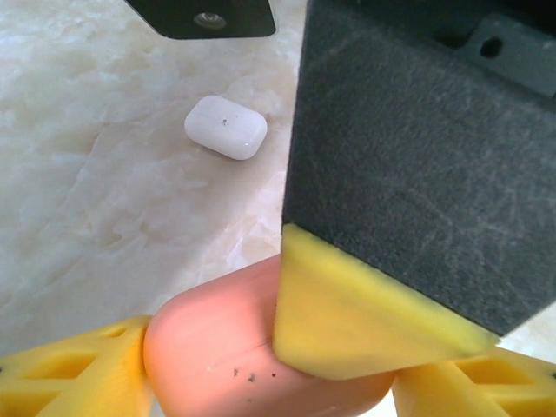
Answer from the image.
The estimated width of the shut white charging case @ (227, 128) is 42 mm.
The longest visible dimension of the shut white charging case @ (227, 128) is 60 mm.
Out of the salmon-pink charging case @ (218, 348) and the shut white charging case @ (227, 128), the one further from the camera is the shut white charging case.
